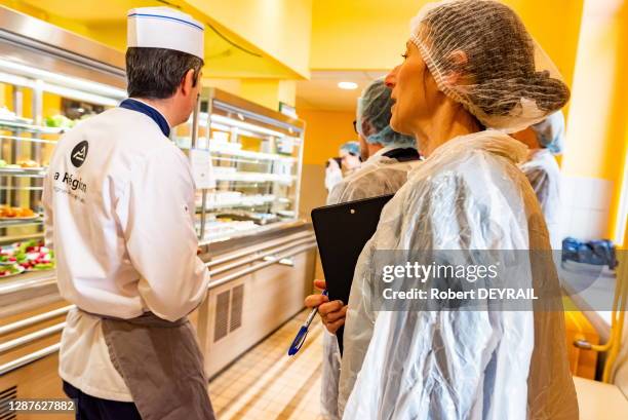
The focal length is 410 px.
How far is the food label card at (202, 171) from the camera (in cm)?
244.1
